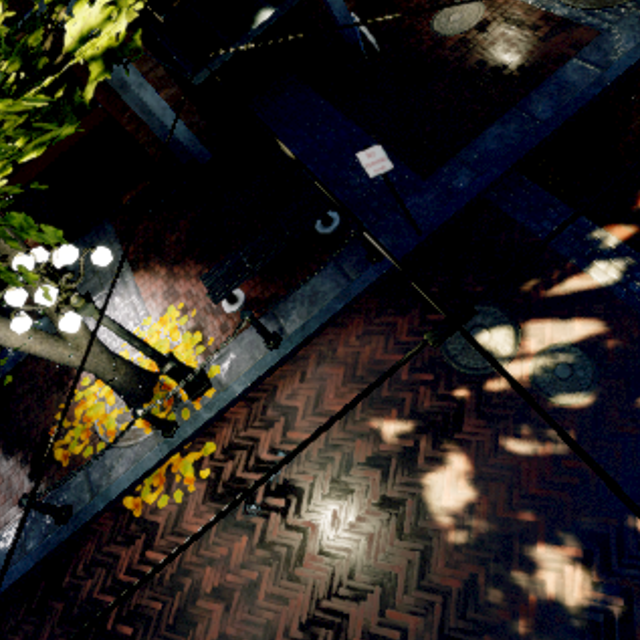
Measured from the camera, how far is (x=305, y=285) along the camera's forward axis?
10142mm

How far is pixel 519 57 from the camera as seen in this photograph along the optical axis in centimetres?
1035

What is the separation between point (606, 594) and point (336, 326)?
14.9 ft

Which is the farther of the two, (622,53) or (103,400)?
(103,400)

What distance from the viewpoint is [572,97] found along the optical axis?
31.0 feet

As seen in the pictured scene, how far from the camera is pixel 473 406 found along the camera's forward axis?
824 centimetres

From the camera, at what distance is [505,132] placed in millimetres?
9736

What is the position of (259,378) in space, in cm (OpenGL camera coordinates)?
(-91, -76, -976)

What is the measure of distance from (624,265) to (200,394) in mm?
6134

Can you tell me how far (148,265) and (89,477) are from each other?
12.7 ft

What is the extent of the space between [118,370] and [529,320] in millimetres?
5935

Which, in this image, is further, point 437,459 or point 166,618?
point 166,618

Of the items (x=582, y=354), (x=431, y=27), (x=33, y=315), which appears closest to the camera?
(x=582, y=354)

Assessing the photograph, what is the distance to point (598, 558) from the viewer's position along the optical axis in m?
7.00

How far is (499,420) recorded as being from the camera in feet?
26.3

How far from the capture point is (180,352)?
1067cm

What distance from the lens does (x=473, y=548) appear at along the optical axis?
24.8 feet

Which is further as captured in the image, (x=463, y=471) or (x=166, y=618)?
(x=166, y=618)

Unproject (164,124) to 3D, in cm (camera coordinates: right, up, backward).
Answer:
(-317, 401, -1248)

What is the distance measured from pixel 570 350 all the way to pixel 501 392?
0.95 metres

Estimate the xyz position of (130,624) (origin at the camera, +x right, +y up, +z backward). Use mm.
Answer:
(-2443, -3741, -9055)

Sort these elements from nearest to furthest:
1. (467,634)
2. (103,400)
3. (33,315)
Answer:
1. (467,634)
2. (103,400)
3. (33,315)

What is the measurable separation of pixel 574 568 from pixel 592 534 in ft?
1.24
